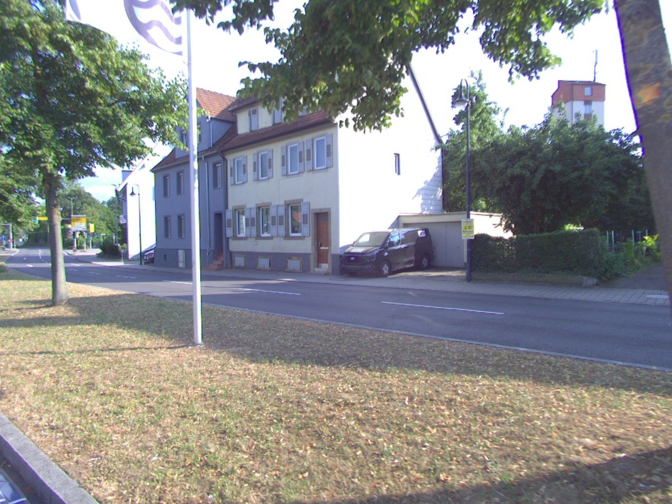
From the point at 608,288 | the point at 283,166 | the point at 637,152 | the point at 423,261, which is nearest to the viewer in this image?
the point at 608,288

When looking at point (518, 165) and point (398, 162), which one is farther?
point (398, 162)

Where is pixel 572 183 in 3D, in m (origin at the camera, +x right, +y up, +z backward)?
(7.79, 2.20, -14.51)

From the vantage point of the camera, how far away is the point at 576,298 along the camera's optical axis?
11510 millimetres

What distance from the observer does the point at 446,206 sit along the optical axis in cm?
2862

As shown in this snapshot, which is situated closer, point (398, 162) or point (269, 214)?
point (398, 162)

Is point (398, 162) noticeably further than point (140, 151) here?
Yes

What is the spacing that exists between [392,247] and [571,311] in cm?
949

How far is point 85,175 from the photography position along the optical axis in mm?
8841

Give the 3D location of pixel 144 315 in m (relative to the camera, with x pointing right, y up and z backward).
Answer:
(-3.80, -1.22, -8.57)

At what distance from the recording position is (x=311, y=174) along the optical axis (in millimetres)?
20784

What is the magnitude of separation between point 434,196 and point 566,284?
12.3 meters

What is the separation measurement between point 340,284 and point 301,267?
5.19m

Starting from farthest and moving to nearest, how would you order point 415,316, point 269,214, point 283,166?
point 269,214, point 283,166, point 415,316

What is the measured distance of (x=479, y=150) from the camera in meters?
16.0

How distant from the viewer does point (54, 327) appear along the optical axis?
7.59 m

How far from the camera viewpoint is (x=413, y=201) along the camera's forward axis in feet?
77.7

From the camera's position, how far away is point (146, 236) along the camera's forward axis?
45.5 meters

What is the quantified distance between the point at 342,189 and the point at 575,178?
9269 millimetres

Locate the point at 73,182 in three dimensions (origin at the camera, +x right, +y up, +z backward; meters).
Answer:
(-5.32, 1.36, -8.70)

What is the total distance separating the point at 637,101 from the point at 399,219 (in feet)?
66.6

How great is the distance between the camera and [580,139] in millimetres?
14688

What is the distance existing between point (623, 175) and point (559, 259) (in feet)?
16.1
